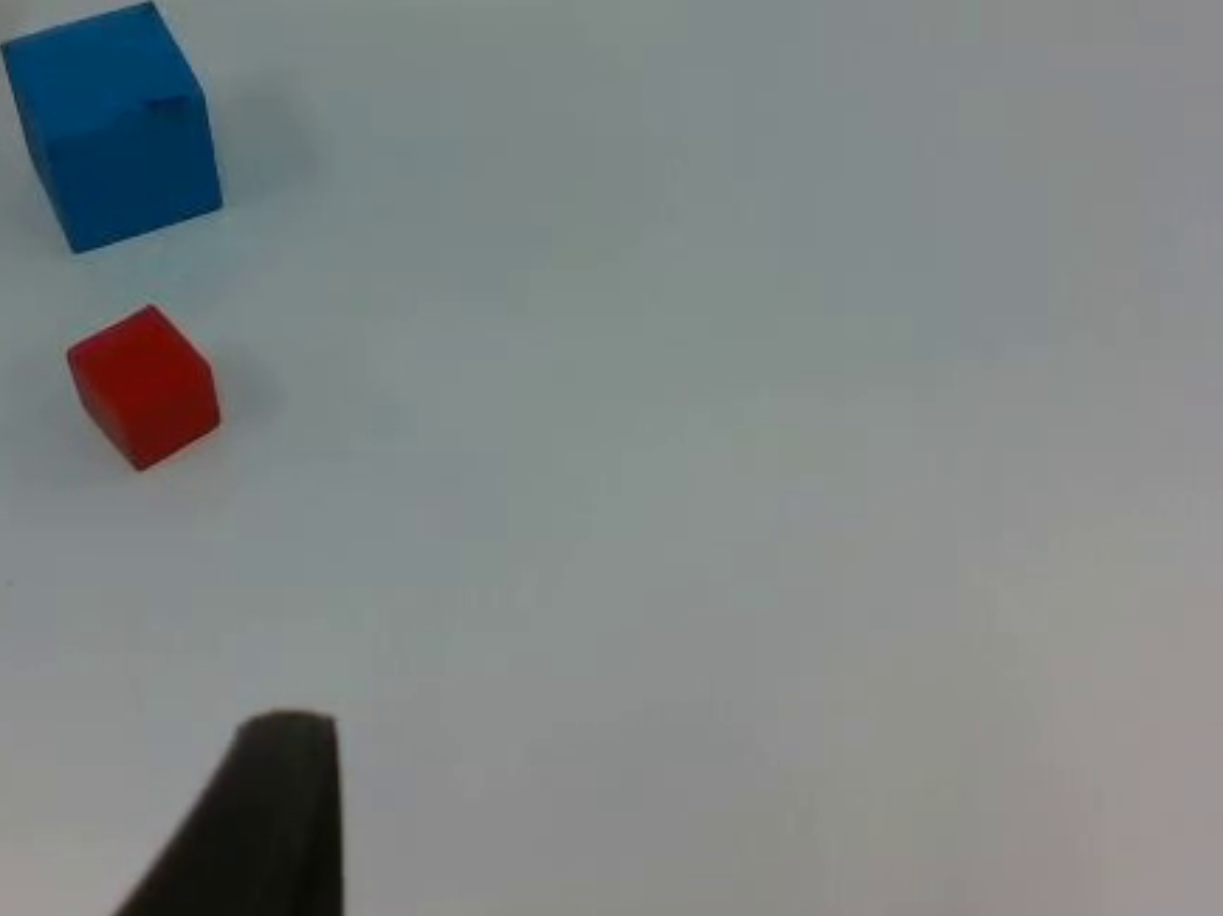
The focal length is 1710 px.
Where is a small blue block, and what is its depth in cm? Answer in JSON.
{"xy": [108, 91], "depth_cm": 50.3}
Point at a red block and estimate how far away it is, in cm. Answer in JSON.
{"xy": [145, 384], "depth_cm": 46.4}
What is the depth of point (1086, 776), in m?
0.411
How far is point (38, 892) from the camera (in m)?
0.399
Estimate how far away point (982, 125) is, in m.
0.560
